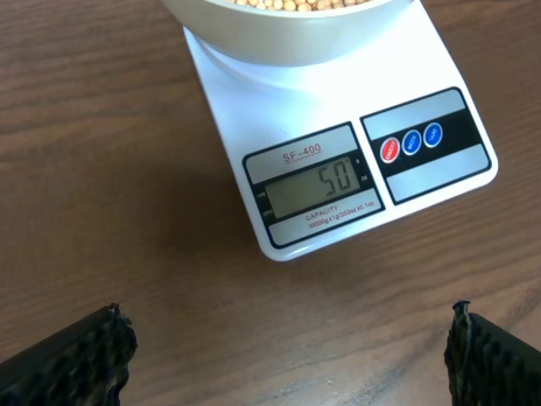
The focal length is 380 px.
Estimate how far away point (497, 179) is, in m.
0.241
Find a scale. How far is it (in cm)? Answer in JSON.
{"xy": [356, 141], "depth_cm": 22.1}
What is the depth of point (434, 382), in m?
0.208
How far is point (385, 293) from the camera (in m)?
0.219
